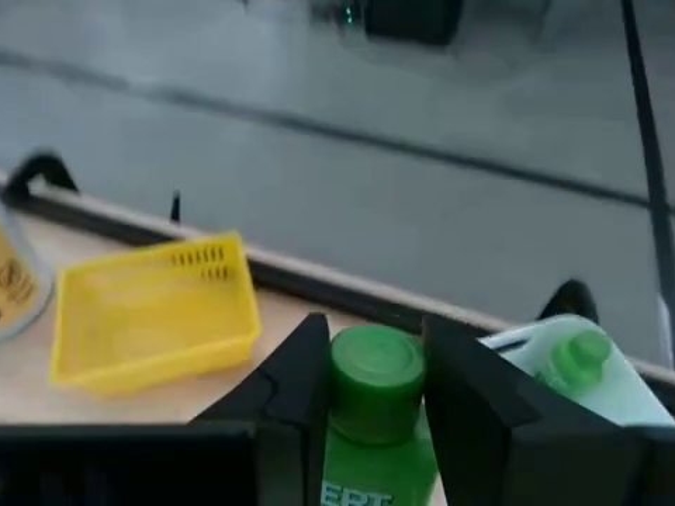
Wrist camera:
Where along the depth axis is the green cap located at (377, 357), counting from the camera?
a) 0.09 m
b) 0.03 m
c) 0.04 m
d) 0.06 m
a
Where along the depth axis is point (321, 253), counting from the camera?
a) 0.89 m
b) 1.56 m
b
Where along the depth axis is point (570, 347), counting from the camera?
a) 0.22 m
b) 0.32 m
b
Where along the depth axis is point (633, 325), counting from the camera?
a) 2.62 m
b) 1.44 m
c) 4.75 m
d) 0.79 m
b
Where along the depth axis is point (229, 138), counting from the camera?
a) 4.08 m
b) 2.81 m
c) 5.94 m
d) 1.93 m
d
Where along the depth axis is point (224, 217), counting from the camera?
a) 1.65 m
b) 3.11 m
a
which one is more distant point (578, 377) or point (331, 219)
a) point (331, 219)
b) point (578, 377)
a
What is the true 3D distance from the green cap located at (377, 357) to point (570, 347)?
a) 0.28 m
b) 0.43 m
a
